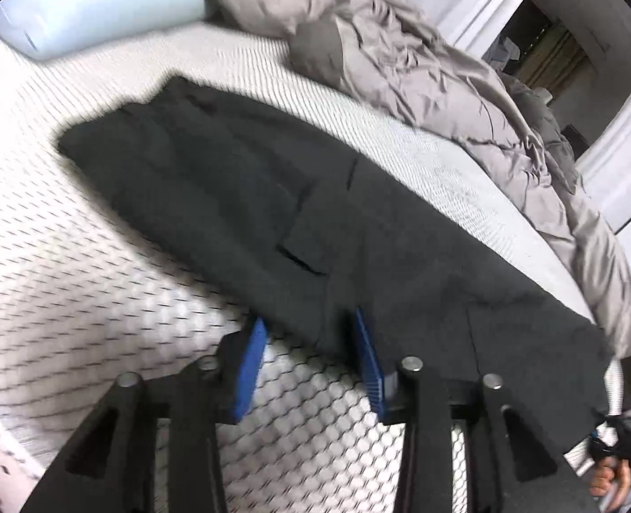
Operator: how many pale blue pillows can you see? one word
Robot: One
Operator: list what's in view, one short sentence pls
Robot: A dark folded garment, a crumpled grey duvet, a pale blue pillow, black gripper jaws with blue pads, and part of a hand at the right edge.
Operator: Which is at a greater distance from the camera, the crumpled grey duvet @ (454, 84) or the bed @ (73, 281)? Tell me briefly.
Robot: Farther: the crumpled grey duvet
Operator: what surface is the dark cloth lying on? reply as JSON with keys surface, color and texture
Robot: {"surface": "bed", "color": "white", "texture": "honeycomb mesh"}
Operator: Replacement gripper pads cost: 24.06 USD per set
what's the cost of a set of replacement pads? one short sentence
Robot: A set of replacement gripper pads costs 24.06 USD.
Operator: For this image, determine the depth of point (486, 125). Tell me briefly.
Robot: Maybe 57.9cm.
